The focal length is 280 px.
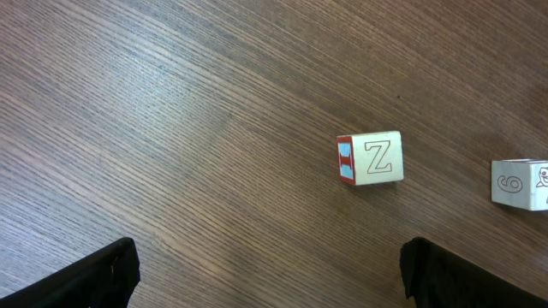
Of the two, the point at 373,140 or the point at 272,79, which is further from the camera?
the point at 272,79

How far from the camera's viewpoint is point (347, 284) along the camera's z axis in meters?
0.197

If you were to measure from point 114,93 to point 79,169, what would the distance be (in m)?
0.054

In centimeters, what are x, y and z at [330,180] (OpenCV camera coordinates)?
(3.9, 1.8, 19.3)

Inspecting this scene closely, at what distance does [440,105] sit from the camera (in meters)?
0.199

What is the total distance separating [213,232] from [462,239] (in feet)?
0.596

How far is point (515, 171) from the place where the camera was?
183mm

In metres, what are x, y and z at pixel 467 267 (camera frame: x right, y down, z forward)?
(0.049, 0.029, 0.071)

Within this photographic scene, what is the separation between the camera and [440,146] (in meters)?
0.200

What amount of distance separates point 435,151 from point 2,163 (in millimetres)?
288

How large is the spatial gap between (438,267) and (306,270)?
12.8 cm

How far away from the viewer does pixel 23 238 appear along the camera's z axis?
176mm

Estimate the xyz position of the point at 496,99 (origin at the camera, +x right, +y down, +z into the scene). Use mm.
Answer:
(162, -41, 202)

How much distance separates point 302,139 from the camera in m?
0.191

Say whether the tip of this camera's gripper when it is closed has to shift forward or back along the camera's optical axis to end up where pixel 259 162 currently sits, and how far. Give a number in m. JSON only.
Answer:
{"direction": "forward", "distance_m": 0.093}

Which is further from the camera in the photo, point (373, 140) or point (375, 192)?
point (375, 192)

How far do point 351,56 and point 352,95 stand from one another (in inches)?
1.05

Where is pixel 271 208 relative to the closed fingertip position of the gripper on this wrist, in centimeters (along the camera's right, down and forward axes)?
(-0.2, 0.3, 9.5)

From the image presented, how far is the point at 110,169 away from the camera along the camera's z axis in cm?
18.0

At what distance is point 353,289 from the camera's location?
0.198m

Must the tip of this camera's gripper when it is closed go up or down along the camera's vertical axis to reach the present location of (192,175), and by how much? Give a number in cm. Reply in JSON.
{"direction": "up", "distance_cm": 2.0}

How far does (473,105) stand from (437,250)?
0.167 m

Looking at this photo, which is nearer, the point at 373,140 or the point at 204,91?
the point at 373,140

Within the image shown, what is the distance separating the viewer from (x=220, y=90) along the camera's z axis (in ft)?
0.606

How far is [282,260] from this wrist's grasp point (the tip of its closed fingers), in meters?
0.105
